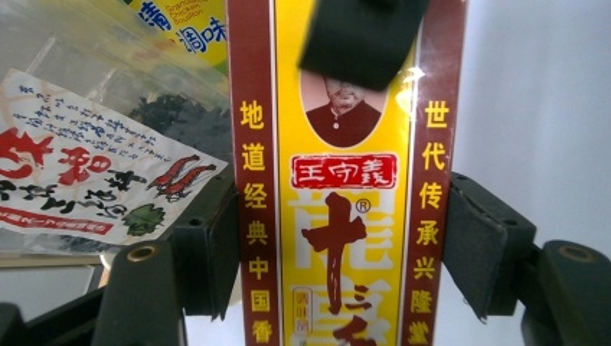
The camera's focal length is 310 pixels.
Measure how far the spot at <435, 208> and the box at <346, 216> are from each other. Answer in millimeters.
23 mm

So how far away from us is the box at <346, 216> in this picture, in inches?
3.1 in

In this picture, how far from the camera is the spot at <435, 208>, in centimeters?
7.8 cm

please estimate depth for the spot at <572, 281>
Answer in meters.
0.049 m

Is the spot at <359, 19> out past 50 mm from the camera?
yes

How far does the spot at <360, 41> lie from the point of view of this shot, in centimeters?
7.2 cm

